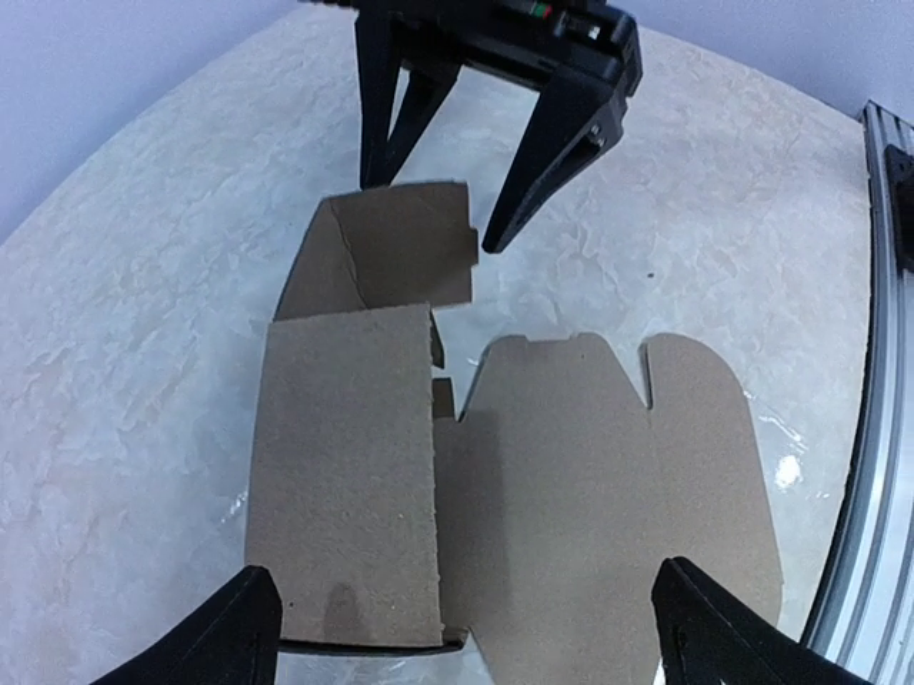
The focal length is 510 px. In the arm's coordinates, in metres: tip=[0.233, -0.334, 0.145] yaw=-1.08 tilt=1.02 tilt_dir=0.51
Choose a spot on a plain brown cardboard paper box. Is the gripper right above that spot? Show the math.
Plain brown cardboard paper box: at (566, 485)
Going straight down, the gripper lands at: (472, 612)
Error right in the picture ≈ 0.048 m
Error up in the picture ≈ 0.060 m
Picture right, in the arm's axes = (cos(yaw), sin(yaw)) = (cos(-1.08), sin(-1.08)) = (0.471, -0.882)
Picture up, in the arm's axes = (-sin(yaw), cos(yaw)) = (0.882, 0.471)
Move = error right * picture right + error up * picture up = 0.048 * (0.471, -0.882) + 0.060 * (0.882, 0.471) = (0.076, -0.014) m
Target = tip + move = (0.233, -0.334) + (0.076, -0.014) = (0.309, -0.348) m
Distance to move = sqrt(0.076^2 + (-0.014)^2) = 0.077 m
Lined up (within 0.02 m)? 0.077 >= 0.02, so no
